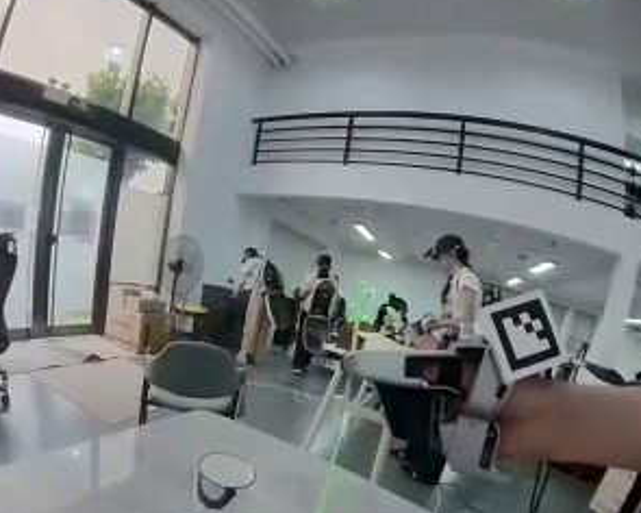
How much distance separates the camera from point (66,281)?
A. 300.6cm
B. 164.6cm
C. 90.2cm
A.
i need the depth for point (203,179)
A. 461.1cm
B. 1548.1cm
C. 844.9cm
A.
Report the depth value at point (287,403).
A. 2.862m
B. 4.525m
A.
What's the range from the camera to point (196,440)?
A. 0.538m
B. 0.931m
A.
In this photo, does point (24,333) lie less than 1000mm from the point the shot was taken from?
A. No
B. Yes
A.
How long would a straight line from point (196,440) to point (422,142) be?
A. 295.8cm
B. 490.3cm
B.
